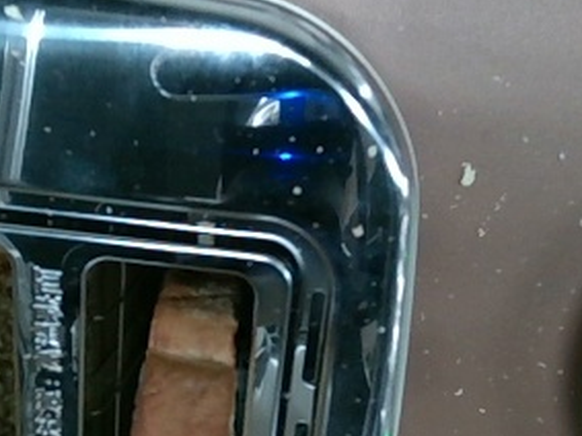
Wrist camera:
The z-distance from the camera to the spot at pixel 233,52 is 153 mm.
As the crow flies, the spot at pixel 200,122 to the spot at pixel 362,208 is 36 mm.
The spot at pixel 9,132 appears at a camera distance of 156 mm.
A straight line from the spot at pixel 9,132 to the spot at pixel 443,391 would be 260 mm long.
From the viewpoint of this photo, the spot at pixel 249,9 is 155 mm away.
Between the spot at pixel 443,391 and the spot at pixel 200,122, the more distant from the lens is the spot at pixel 443,391.
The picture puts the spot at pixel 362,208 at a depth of 159 mm.
